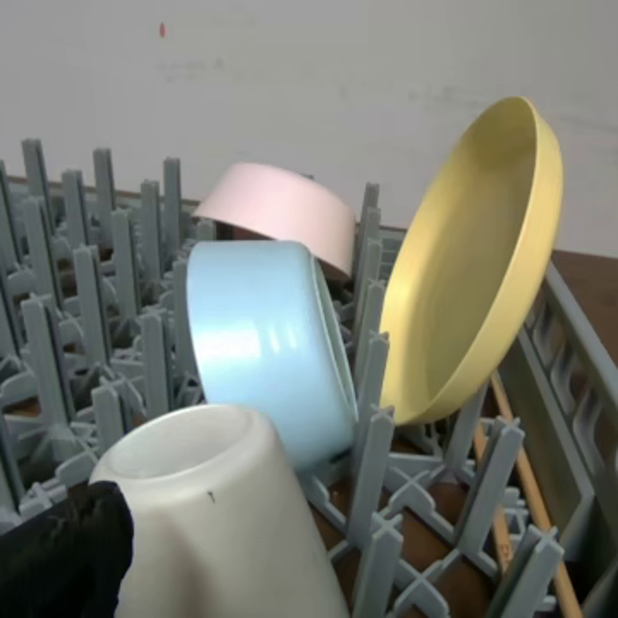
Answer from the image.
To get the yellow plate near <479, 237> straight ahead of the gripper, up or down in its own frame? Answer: down
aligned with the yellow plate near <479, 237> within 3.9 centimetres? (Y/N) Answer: N
